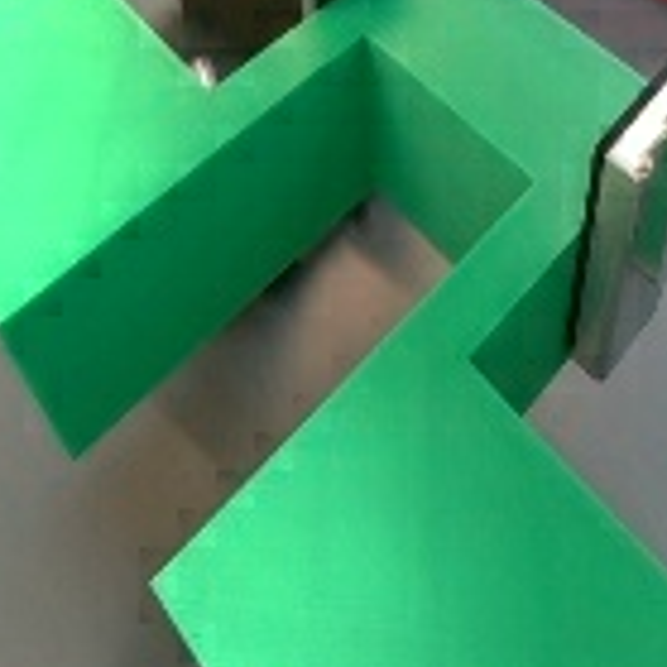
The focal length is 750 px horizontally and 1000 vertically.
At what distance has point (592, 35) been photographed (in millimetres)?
297

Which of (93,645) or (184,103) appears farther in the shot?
(93,645)

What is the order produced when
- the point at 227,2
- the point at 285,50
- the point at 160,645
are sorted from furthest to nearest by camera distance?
the point at 227,2 → the point at 160,645 → the point at 285,50

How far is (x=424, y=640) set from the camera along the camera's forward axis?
0.09 m

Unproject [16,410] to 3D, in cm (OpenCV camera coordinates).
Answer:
(-9.6, 1.8, 24.3)

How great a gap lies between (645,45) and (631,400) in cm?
13.4

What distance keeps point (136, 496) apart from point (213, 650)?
13.4 centimetres

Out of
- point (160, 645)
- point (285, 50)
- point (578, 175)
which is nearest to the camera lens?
point (578, 175)

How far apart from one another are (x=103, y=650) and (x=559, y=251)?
0.14 metres

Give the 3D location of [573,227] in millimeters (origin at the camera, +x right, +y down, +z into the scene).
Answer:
(40, -13, 122)

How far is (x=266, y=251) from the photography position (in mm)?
157

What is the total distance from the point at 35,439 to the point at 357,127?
134mm

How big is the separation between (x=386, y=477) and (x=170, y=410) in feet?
0.47

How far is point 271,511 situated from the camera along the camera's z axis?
102mm

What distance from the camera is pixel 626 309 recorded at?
0.405ft

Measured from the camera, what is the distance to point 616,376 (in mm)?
216

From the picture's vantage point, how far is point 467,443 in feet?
0.34

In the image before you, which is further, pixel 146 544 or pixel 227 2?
pixel 227 2

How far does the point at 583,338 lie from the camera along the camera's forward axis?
0.434 feet

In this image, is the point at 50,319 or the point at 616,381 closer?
the point at 50,319

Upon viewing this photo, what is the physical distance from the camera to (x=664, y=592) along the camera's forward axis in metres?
0.09

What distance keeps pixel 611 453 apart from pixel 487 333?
11.0 centimetres

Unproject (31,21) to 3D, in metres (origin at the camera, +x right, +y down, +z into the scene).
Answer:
(-0.062, -0.048, 0.164)
